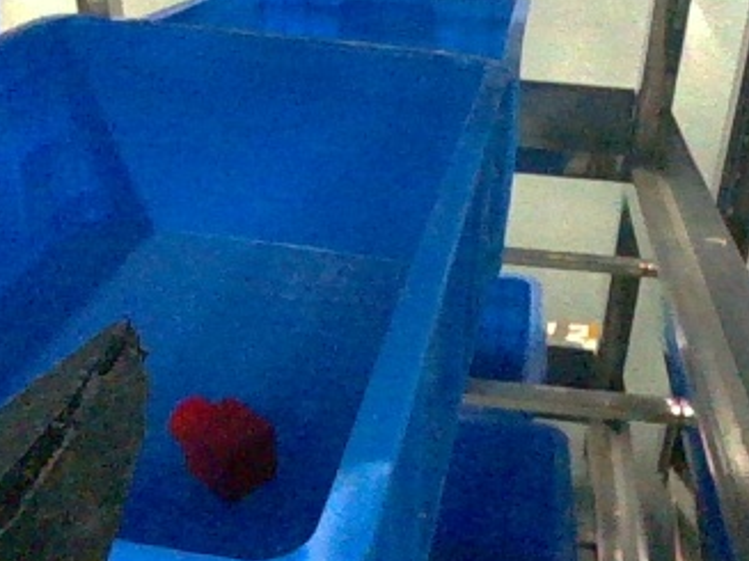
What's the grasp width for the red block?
~0.042 m

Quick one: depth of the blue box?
~0.379 m

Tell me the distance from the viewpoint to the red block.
~0.449 m

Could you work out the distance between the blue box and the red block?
~0.160 m

